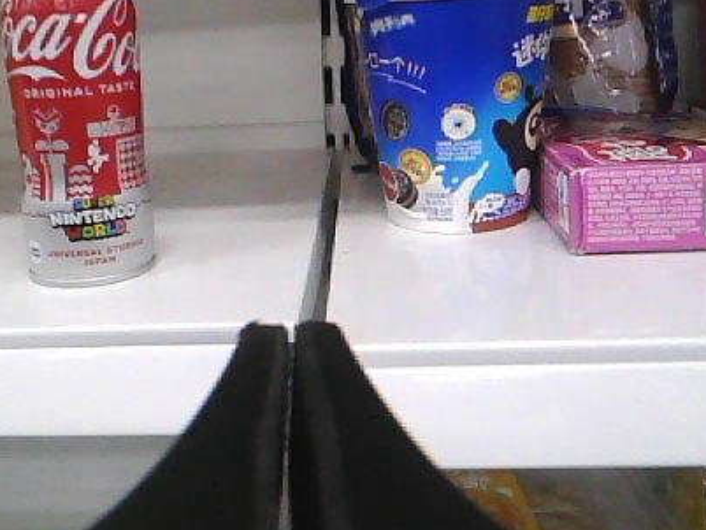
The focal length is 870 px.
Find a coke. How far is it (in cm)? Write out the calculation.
Location: (69, 13)
Edge pixels: (5, 48), (136, 37)
Size in pixels = sqrt((136 - 5)^2 + (48 - 37)^2) = 131 px
Real size: about 4.9 cm
Distance = focal length * real size / size in pixels = 870 * 4.9 / 131 = 32.5 cm
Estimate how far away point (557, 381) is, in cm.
25.3
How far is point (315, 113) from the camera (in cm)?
62.1
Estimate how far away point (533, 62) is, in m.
0.368
